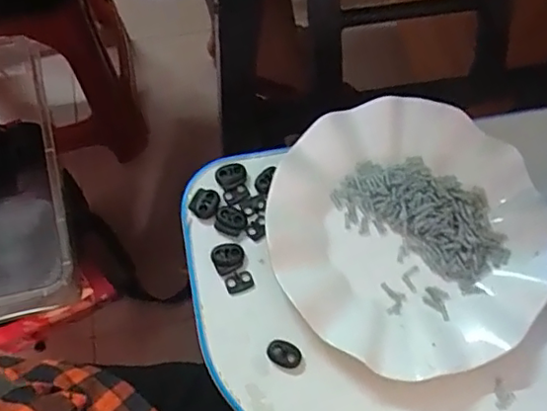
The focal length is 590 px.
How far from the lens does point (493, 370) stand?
1.231ft

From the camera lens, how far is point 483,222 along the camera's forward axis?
1.320 feet

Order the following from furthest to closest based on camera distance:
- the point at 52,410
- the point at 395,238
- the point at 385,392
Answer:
1. the point at 395,238
2. the point at 385,392
3. the point at 52,410

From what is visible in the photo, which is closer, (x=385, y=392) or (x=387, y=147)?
(x=385, y=392)

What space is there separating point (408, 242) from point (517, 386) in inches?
4.35

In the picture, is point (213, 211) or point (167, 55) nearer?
point (213, 211)

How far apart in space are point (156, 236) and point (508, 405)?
2.726ft

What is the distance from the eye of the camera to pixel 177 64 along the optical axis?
1.29 m

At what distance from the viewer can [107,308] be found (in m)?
1.03

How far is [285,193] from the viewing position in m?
0.40

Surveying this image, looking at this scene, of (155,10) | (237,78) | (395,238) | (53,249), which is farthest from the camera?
(155,10)

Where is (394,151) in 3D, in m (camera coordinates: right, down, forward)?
(0.087, -0.039, 0.428)

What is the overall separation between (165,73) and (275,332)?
1.03m

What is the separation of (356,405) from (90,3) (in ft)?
3.45

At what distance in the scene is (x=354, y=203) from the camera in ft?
1.34

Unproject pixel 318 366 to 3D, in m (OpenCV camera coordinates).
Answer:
(0.028, 0.100, 0.369)

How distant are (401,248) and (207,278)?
0.430 ft

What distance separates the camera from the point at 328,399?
1.196 ft

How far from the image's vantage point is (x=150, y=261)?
1.08m

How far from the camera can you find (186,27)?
47.63 inches

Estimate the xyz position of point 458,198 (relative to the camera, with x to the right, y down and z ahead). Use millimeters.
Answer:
(125, -5, 402)

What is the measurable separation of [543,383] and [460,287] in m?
0.08

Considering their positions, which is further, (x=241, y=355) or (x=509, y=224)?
(x=509, y=224)
